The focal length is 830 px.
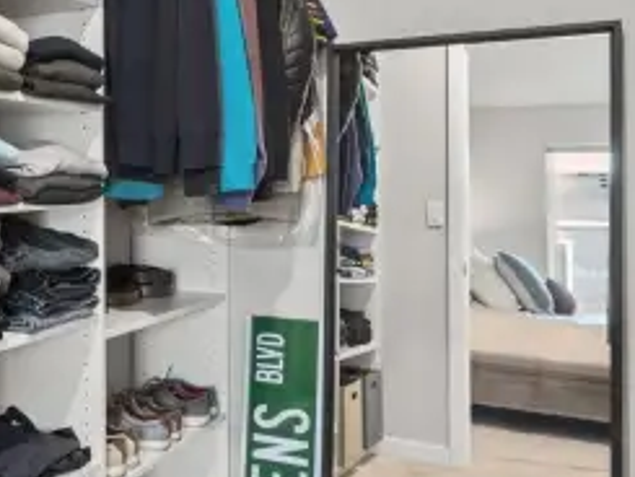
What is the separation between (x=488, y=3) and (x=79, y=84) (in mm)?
1194

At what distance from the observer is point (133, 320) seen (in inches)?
81.6

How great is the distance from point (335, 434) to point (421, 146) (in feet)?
2.88

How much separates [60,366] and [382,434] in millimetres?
1068

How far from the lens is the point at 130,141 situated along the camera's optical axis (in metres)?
1.85

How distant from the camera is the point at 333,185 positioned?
8.36ft

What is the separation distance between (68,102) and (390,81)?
107 cm

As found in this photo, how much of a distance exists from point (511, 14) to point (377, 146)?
49cm

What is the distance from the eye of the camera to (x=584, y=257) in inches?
91.6

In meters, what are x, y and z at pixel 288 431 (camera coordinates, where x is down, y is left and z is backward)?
(0.59, 0.10, -2.54)

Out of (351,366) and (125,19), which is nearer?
(125,19)

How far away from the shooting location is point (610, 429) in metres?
2.30

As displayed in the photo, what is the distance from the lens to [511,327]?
2.39 metres

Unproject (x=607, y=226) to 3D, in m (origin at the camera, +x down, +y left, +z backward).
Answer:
(-0.03, -0.71, -2.31)

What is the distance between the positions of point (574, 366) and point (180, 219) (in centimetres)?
112

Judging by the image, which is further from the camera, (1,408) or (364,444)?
(364,444)

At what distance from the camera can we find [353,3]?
250cm

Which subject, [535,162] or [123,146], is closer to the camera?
[123,146]

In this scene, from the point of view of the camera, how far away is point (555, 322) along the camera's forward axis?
2.38m

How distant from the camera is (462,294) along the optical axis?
7.98ft

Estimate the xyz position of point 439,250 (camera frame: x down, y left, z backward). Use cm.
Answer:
(3, -32, -244)
